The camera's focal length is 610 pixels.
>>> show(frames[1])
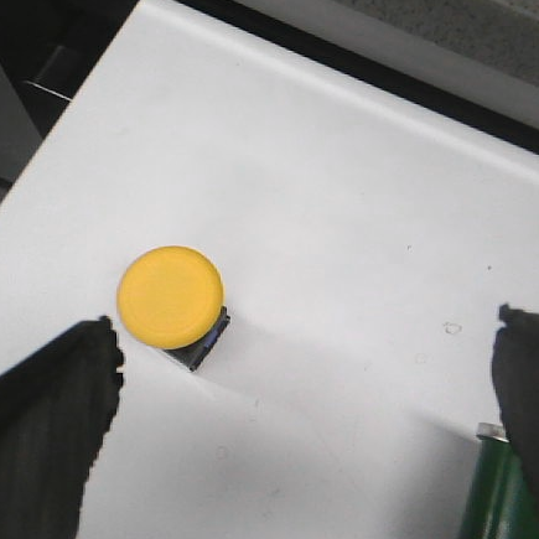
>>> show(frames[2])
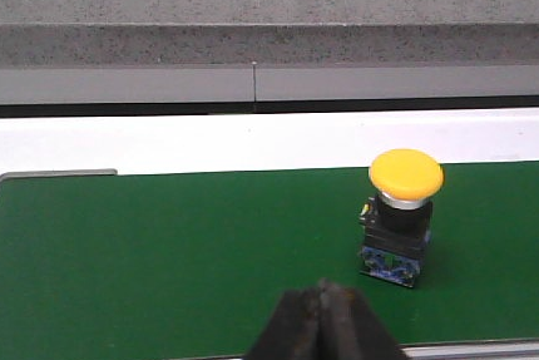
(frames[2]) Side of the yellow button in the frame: right.
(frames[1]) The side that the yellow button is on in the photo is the left.
